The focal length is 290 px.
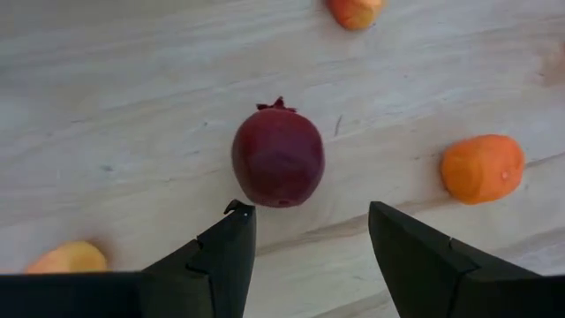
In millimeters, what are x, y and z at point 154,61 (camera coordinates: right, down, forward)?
(-74, -57, 160)

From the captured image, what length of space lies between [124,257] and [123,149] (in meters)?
0.06

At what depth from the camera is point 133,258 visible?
0.15 metres

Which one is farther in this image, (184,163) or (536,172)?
(536,172)

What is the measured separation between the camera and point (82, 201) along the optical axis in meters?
0.15

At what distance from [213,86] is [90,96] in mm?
66

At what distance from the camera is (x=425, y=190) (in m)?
0.18

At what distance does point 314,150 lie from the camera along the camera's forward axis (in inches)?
5.30

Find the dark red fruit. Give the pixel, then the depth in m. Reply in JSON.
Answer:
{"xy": [278, 159], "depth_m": 0.126}

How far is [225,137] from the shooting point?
0.538ft

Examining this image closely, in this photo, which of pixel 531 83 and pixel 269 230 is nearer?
pixel 269 230

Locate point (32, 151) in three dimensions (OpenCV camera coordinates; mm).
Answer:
(-133, -5, 149)

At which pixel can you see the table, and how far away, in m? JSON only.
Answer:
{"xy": [107, 105], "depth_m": 0.155}

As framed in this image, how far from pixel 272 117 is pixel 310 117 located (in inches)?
1.75

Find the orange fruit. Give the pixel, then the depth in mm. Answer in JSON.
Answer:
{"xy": [482, 168], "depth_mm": 155}

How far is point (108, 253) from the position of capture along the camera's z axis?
0.15 m

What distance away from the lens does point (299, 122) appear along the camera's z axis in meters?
0.14

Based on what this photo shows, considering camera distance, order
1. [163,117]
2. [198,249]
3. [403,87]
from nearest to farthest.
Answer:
1. [198,249]
2. [163,117]
3. [403,87]

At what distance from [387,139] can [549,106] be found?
123 millimetres

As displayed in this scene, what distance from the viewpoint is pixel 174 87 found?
161 mm
